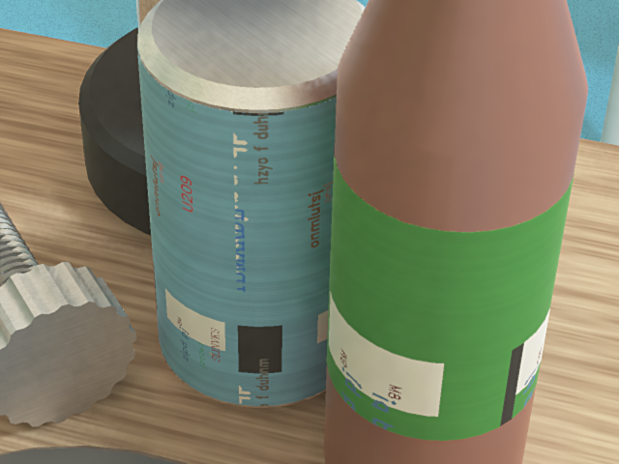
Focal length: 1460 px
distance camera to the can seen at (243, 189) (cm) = 39.0
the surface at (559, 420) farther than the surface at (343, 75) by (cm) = 10.7
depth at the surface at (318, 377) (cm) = 44.7
